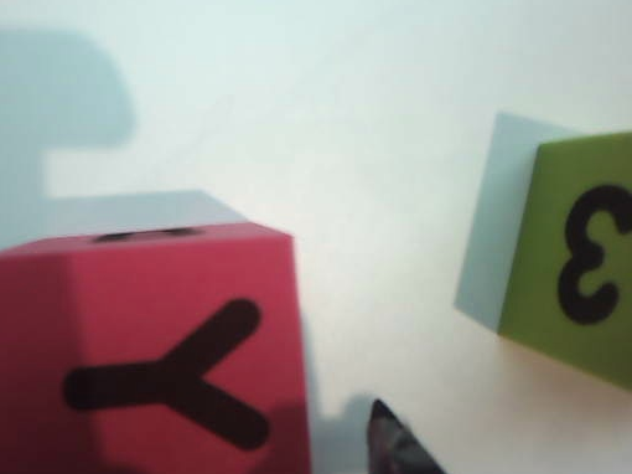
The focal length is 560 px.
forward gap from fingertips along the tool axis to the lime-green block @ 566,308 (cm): 3.3
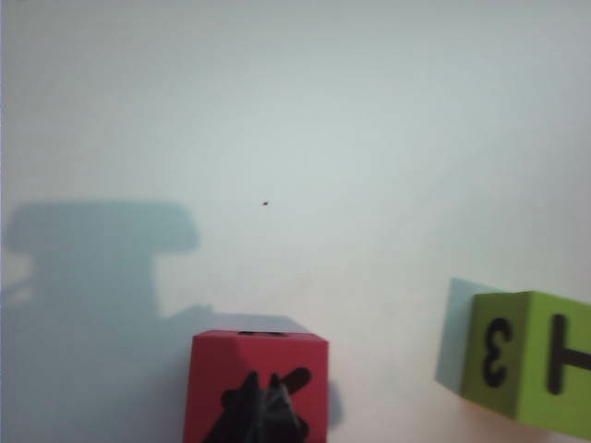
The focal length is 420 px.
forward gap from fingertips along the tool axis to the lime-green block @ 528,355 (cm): 5.3
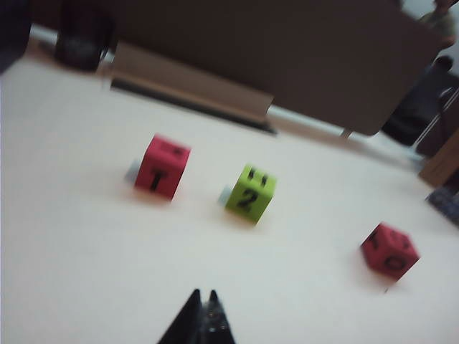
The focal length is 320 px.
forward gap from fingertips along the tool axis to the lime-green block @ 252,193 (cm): 29.5
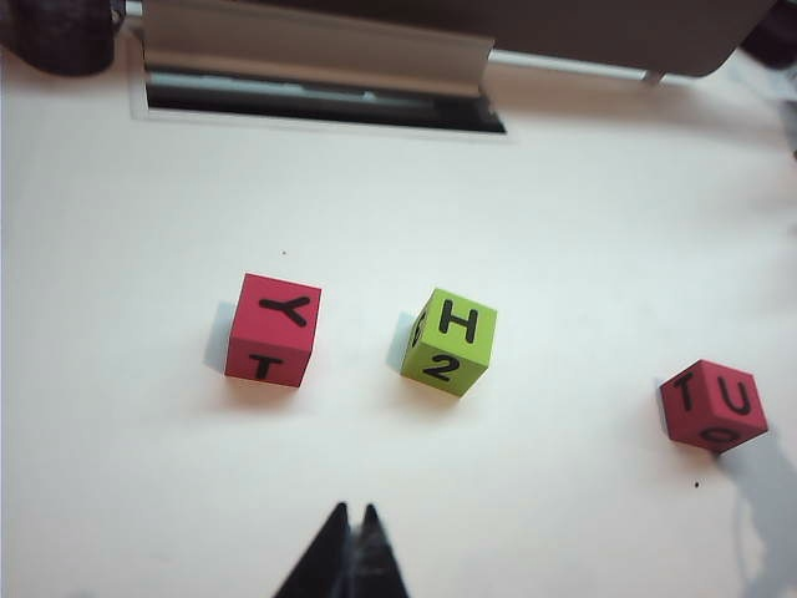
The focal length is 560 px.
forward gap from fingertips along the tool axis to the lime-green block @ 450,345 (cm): 25.9
